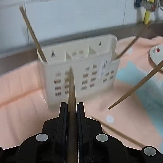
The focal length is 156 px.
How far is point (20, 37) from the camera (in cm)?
37.1
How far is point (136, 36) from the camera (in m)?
0.537
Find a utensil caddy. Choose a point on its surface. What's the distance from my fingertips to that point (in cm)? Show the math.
Where the fingertips would meet: pixel (71, 108), depth ~ 13.1 cm
Utensil caddy: pixel (80, 68), depth ~ 31.2 cm
Ahead = object depth - fingertip depth = 31.2 - 13.1 = 18.1 cm
Right of the fingertips ~ 1.8 cm
Down from the fingertips ~ -3.3 cm
Distance = sqrt(ahead**2 + right**2 + down**2) = sqrt(18.1**2 + 1.8**2 + (-3.3)**2) = 18.5 cm
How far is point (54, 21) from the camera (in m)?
0.390
